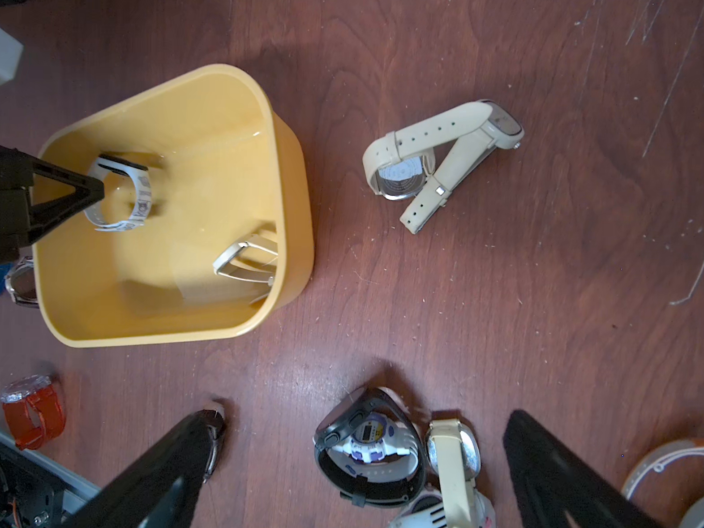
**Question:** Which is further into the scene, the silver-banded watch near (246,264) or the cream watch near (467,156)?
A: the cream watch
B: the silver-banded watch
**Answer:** B

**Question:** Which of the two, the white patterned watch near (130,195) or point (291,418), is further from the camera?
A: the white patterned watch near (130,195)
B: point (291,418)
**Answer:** A

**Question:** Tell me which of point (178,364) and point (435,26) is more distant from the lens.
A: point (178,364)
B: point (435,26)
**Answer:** A

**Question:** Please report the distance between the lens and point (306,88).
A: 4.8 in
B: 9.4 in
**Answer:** B

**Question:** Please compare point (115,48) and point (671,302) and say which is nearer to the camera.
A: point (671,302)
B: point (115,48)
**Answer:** A

